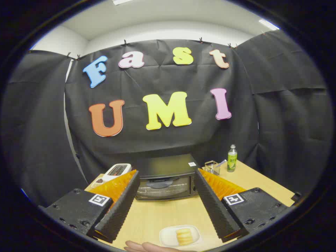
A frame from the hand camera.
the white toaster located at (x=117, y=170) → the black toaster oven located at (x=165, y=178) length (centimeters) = 29.2
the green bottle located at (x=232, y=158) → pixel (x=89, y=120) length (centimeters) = 109.5
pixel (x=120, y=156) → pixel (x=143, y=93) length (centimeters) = 58.9
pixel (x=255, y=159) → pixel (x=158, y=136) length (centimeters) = 103.7
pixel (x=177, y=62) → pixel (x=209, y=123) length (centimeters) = 69.3
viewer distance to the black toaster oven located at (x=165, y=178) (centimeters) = 39.8
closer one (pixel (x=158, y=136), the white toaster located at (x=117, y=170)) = white toaster located at (x=117, y=170)
